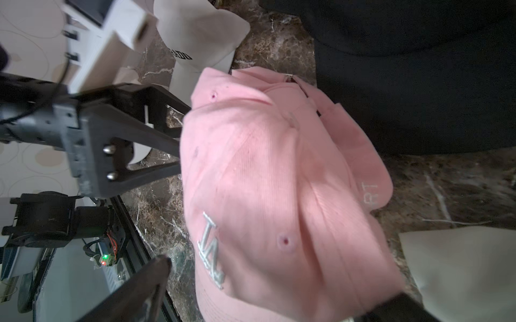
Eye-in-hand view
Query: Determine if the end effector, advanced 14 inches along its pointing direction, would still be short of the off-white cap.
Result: no
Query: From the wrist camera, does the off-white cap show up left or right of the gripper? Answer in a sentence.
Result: The off-white cap is positioned to the gripper's left.
